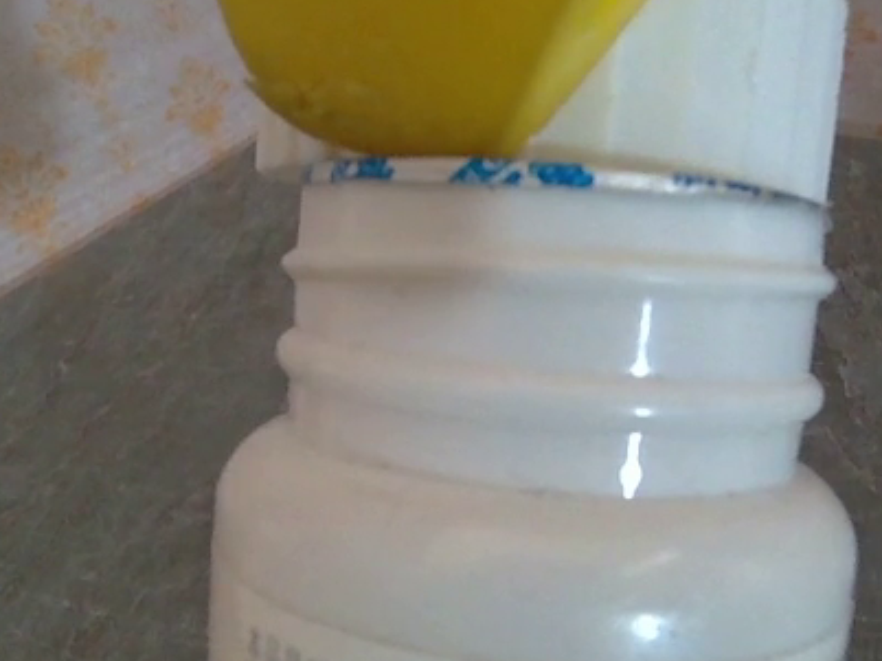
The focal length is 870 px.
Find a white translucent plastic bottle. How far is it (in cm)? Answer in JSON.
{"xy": [534, 589], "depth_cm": 5.0}
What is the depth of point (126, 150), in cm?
53.4
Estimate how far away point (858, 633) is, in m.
0.256
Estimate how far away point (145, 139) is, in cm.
54.4
